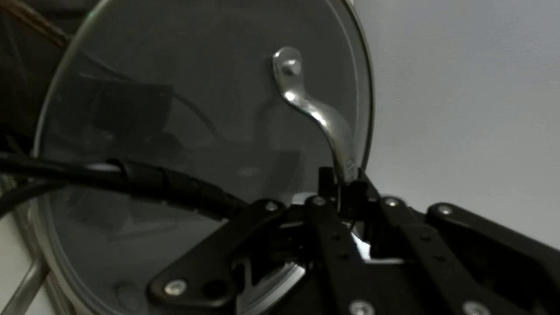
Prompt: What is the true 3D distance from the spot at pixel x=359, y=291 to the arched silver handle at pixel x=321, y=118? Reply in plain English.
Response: The Euclidean distance from the spot at pixel x=359, y=291 to the arched silver handle at pixel x=321, y=118 measures 93 mm.

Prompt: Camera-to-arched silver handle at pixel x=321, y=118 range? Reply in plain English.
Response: The z-distance from the camera to the arched silver handle at pixel x=321, y=118 is 154 mm.

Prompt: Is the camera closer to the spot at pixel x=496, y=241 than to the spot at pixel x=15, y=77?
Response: Yes

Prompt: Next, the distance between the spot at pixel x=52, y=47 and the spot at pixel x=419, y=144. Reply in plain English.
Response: Measured in 3D, the distance from the spot at pixel x=52, y=47 to the spot at pixel x=419, y=144 is 338 mm.

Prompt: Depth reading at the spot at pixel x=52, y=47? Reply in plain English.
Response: Seen from the camera, the spot at pixel x=52, y=47 lies at a depth of 162 mm.

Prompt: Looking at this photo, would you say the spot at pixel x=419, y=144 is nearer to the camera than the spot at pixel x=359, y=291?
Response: No

